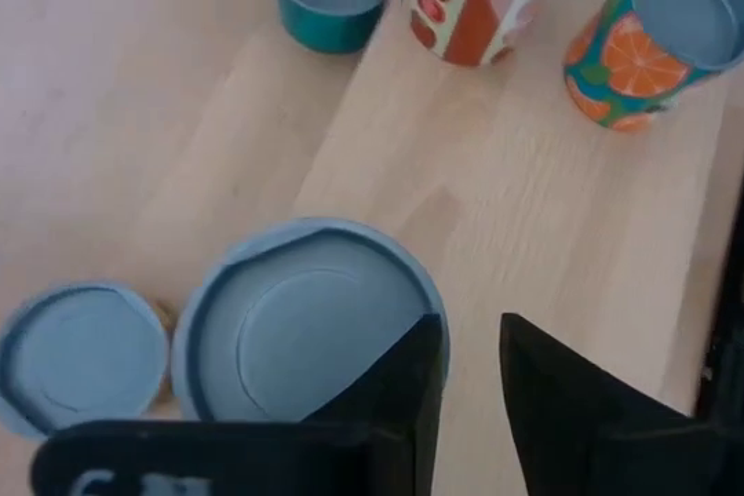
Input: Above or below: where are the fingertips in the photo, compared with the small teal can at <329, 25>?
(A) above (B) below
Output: (B) below
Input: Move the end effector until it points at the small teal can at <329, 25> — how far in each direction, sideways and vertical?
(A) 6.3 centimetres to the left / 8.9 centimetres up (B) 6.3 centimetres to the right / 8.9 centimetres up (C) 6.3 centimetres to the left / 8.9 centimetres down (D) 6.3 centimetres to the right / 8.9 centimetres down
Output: (A) 6.3 centimetres to the left / 8.9 centimetres up
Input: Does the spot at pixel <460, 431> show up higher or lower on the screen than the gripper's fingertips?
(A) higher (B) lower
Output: (B) lower
